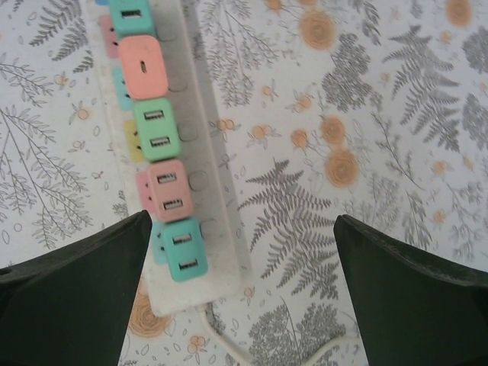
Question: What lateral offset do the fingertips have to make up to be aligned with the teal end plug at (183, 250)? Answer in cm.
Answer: 4.0 centimeters to the left.

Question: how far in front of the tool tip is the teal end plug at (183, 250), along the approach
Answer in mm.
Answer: Roughly 13 millimeters.

